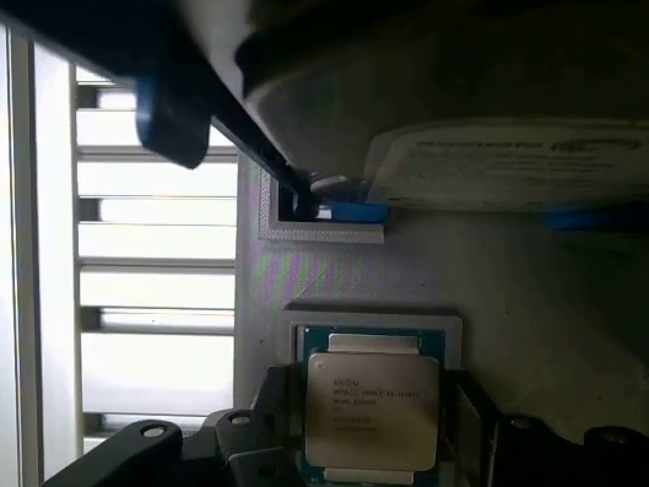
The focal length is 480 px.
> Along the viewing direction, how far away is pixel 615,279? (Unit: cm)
16.0
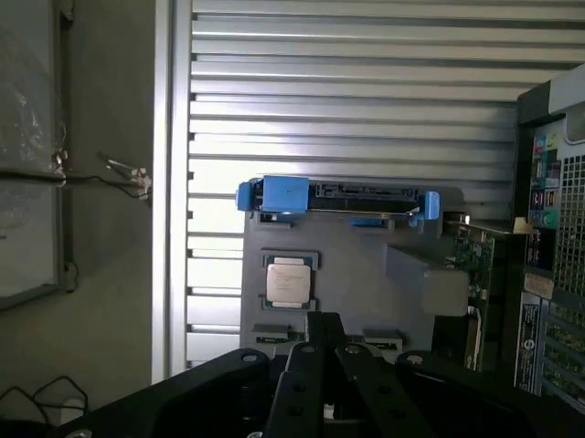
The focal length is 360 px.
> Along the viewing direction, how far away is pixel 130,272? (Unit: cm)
119.9
